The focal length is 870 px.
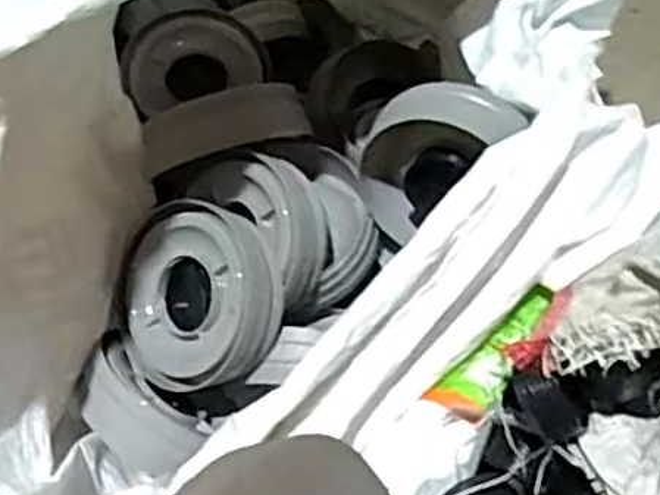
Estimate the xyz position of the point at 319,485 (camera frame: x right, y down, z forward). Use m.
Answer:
(-0.006, 0.134, 0.488)

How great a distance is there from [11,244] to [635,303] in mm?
507

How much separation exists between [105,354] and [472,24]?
0.465 m

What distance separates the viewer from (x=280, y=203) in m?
0.797

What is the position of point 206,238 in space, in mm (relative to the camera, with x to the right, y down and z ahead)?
(-109, -8, 767)

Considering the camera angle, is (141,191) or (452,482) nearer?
(452,482)

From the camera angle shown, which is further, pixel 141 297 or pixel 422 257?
pixel 141 297

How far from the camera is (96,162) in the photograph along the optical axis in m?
0.789

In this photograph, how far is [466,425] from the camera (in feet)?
2.182

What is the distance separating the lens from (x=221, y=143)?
786 mm

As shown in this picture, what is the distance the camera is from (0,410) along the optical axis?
0.637 metres

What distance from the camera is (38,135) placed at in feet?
2.420

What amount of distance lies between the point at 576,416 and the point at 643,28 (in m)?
0.885

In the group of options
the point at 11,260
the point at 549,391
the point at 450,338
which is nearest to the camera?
the point at 549,391

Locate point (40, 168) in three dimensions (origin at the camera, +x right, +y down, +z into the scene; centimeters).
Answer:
(-25.2, -6.9, 74.9)

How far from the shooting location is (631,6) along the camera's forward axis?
134.2 cm

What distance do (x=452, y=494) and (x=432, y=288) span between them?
15.5 cm

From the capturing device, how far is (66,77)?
2.366 feet

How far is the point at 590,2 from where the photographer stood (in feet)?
2.886

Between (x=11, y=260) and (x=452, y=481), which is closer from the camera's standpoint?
(x=452, y=481)

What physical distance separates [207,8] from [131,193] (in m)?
0.297

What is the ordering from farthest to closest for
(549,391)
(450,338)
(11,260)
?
(11,260), (450,338), (549,391)

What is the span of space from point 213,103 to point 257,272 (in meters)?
0.158
